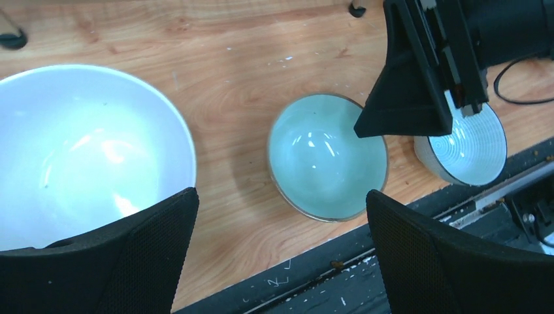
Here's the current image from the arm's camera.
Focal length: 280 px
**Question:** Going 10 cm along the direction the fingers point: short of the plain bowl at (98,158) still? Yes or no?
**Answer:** No.

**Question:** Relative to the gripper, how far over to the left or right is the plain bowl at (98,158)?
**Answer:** Left 16.4 cm.

